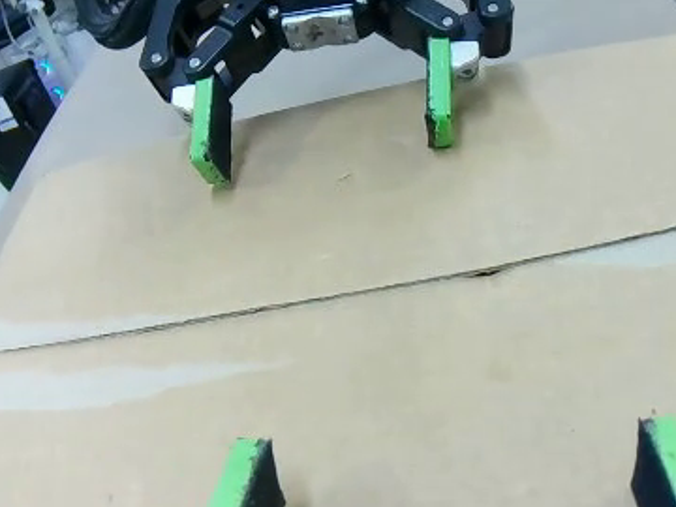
As seen in the photo, which lies farther from the camera: the spot at pixel (468, 498) or the spot at pixel (650, 12)?
Answer: the spot at pixel (650, 12)
As seen in the photo, which lies farther from the camera: the spot at pixel (438, 322) or the spot at pixel (607, 419)?
Answer: the spot at pixel (438, 322)
As seen in the photo, which lies farther from the camera: the spot at pixel (335, 278) or the spot at pixel (162, 10)?
Answer: the spot at pixel (162, 10)
Tell me the distance from the viewpoint to the spot at pixel (423, 47). In metres, please.
Answer: 0.266 m
